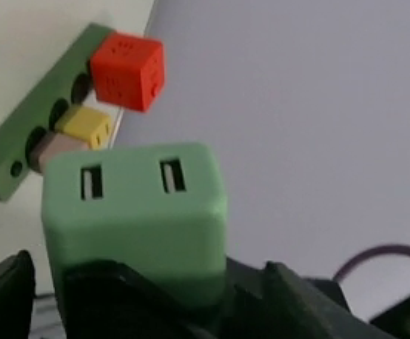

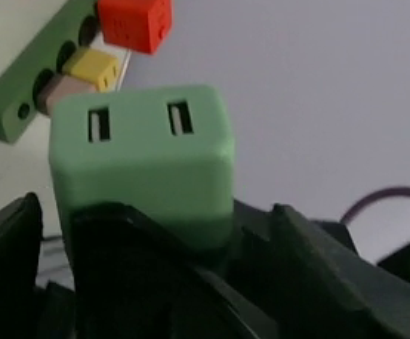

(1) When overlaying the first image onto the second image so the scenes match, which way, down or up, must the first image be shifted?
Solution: Up
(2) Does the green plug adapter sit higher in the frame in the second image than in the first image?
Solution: Yes
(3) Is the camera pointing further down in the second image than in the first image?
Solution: Yes
